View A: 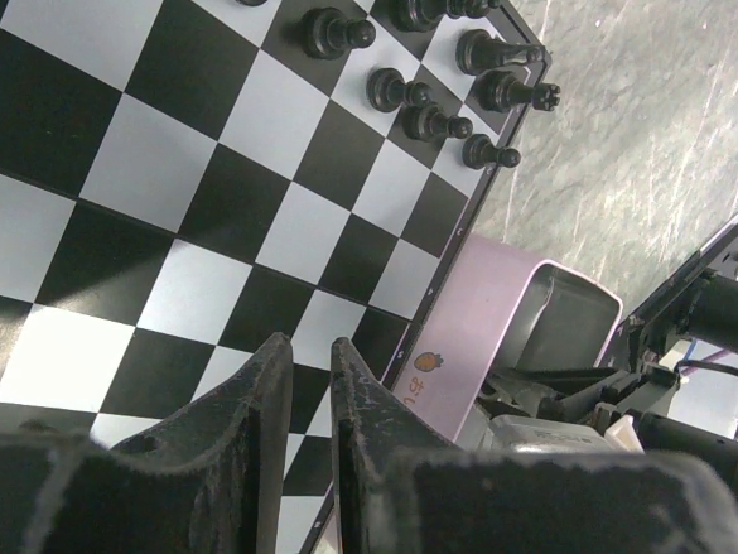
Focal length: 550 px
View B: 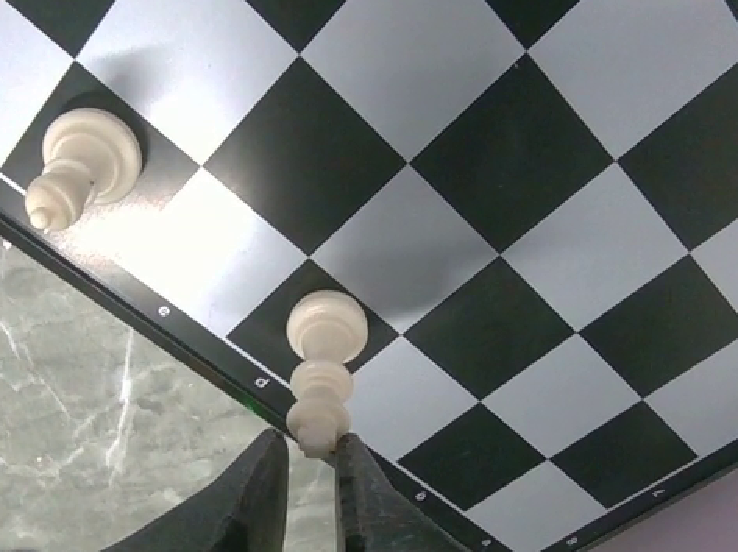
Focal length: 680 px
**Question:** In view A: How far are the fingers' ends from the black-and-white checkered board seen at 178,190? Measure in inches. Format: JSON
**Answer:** {"answer_in": 2.5}

